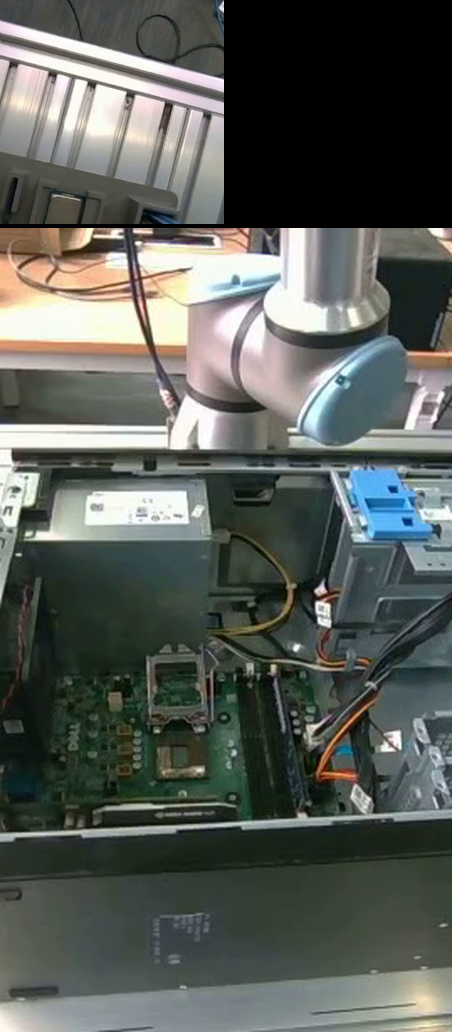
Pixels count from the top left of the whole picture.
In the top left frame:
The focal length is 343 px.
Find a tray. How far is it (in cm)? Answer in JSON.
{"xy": [18, 201], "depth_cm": 30.7}
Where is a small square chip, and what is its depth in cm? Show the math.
Position in the image: (65, 212)
Edges: (47, 208), (79, 215)
Size in the image = √((79 - 47)² + (215 - 208)²) = 33 px
Real size ≈ 3.1 cm
Distance from the camera = focal length × real size / size in the image = 343 × 3.1 / 33 = 32.2 cm
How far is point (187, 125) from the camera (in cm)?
34.1
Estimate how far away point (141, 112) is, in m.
0.341
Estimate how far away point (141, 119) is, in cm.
34.1
